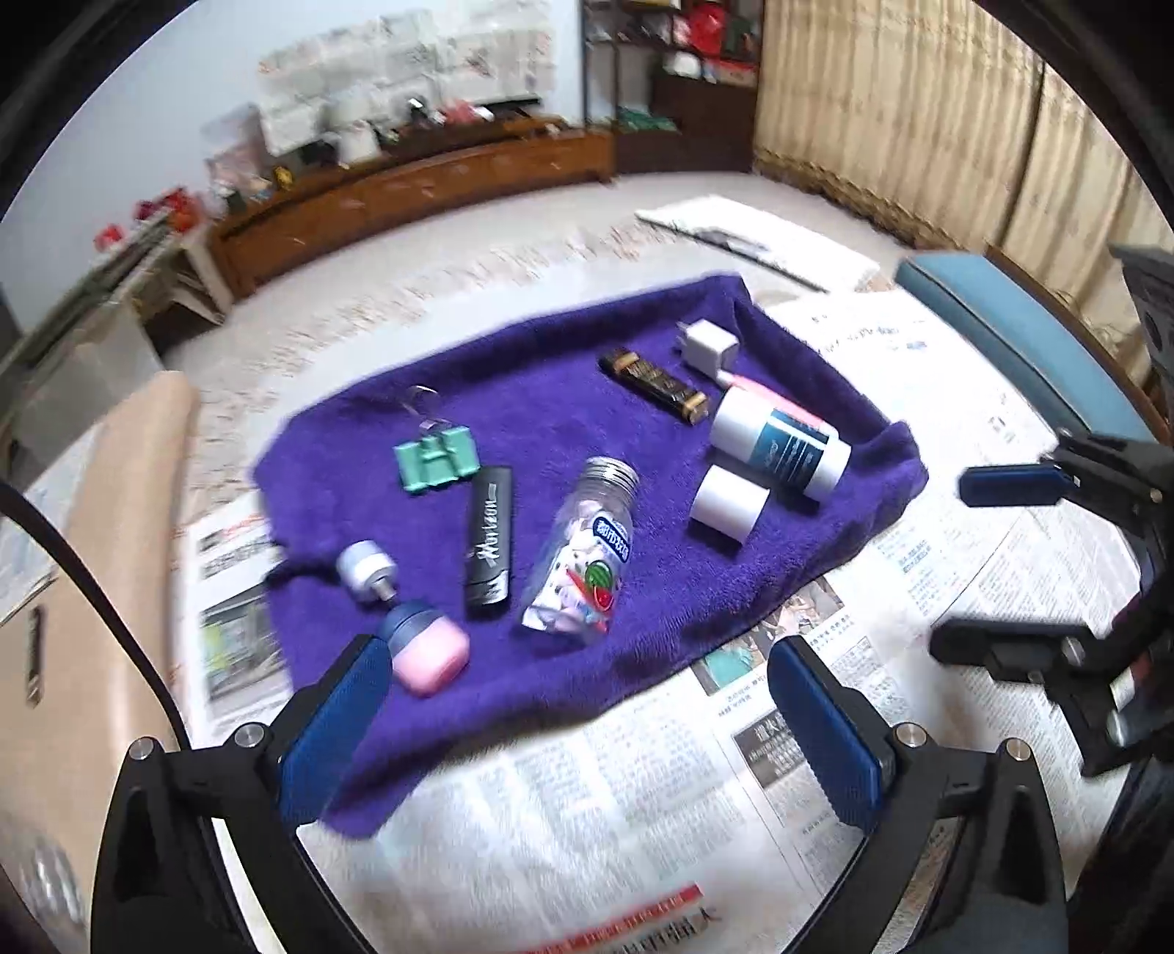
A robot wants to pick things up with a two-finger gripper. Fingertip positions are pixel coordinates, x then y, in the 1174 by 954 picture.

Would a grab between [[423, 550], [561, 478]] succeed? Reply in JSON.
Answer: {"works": true}

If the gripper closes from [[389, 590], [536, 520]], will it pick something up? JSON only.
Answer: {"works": false, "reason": "blocked"}

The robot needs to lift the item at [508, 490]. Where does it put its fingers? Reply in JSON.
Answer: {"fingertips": [[456, 503], [520, 468]]}

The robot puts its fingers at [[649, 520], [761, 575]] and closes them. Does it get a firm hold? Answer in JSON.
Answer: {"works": false, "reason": "slips"}

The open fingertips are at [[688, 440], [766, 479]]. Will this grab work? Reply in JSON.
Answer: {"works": false, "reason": "misses"}

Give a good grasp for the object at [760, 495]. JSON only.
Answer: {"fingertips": [[681, 492], [768, 531]]}

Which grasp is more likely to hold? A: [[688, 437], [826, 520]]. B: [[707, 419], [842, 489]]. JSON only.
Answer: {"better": "B", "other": "blocked"}

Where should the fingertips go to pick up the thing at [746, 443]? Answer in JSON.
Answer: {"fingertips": [[705, 422], [840, 497]]}

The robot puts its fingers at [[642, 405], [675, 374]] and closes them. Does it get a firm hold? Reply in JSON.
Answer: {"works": true}

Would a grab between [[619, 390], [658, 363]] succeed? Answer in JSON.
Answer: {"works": true}

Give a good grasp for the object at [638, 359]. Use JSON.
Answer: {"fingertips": [[630, 399], [673, 371]]}

